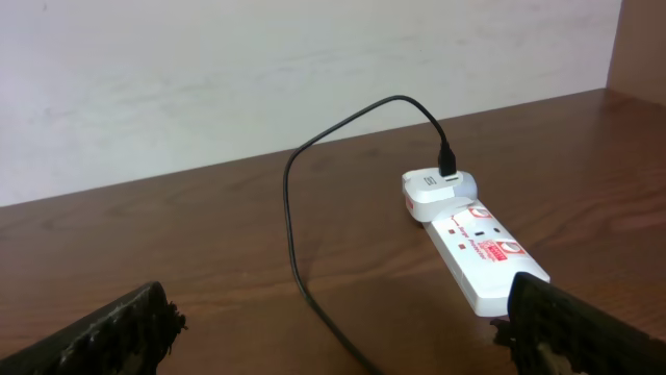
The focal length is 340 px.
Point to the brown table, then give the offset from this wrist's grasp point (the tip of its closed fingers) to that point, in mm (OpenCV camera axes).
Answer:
(156, 234), offset (-237, 32, 364)

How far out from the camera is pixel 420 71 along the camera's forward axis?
588mm

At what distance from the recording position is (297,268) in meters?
0.348

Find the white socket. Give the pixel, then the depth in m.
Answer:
[474,251], 0.302 m

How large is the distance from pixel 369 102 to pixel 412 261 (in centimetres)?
35.0

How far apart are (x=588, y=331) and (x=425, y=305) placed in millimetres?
237

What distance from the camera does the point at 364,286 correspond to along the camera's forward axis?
1.050ft

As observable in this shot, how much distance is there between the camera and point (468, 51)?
1.907 feet

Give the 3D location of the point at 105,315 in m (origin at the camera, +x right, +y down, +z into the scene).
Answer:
(-0.049, 0.028, 0.073)

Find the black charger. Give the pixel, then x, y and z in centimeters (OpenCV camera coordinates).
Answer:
(446,160), at (12.0, -2.6, 34.5)

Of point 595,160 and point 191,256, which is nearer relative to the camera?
point 191,256

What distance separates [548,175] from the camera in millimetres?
428

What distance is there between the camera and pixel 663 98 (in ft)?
1.777

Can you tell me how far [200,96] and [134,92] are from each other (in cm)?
10.3

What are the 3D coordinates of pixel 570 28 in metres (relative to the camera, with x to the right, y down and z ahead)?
(0.419, -0.273, 0.581)

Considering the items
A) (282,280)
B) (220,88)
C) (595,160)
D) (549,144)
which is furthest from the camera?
(220,88)

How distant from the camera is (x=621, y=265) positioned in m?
0.293

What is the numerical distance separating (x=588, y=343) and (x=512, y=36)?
64.2 cm

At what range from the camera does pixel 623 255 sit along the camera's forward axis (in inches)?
11.89

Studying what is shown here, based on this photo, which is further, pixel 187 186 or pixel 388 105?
pixel 388 105
